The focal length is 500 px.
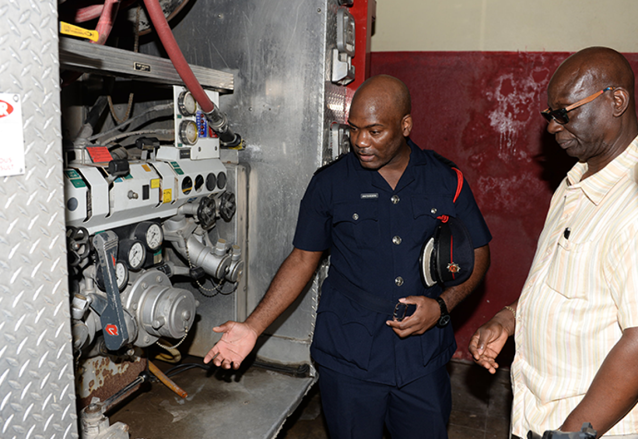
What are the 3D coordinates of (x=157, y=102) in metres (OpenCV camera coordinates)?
(-0.99, -0.71, 3.07)

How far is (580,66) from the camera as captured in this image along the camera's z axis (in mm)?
1476

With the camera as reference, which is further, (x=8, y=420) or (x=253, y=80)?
(x=253, y=80)

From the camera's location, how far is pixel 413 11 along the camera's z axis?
363cm

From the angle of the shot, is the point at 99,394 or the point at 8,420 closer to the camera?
the point at 8,420

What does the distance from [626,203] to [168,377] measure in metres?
2.53

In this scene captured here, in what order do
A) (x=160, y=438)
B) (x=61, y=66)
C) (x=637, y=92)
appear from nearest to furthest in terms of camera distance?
(x=61, y=66), (x=160, y=438), (x=637, y=92)

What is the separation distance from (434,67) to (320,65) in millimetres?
1317

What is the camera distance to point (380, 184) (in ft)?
6.97

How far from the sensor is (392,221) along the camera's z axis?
2.08 meters

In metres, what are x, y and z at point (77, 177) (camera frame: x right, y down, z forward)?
(-0.89, -0.15, 1.84)

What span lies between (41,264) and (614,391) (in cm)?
147

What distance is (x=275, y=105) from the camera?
2717 mm

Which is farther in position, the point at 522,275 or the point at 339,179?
the point at 522,275

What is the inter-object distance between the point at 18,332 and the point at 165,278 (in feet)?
3.76

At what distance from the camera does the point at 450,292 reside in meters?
2.10

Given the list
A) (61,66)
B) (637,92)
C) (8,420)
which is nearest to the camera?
(8,420)

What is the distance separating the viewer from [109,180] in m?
1.96

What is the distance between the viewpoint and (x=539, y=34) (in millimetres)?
3369

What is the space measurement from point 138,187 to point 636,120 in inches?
71.1

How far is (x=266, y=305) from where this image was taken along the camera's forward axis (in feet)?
7.06

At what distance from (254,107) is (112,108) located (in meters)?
0.79

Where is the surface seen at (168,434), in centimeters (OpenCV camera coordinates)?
(-71, 102, 238)
